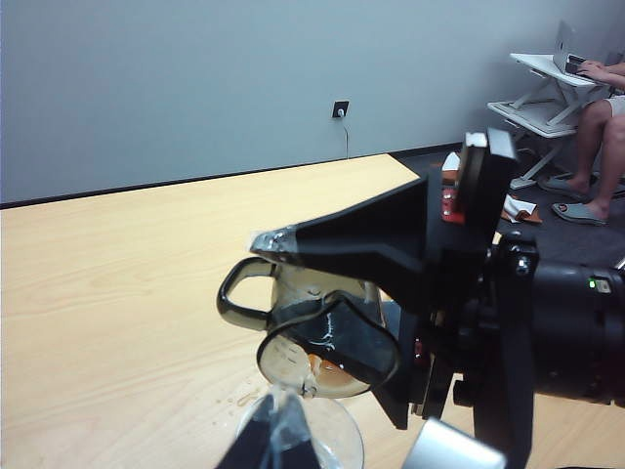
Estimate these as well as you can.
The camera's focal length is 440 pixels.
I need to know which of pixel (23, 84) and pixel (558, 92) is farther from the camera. pixel (558, 92)
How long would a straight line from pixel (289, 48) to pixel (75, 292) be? 1.74 m
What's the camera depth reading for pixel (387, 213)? 0.19 m
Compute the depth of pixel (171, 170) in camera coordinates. 2.05 m
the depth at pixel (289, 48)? 2.00 m
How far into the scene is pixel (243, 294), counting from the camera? 0.57 m
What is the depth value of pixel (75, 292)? 0.52 m
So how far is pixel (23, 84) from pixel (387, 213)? 1.78 m
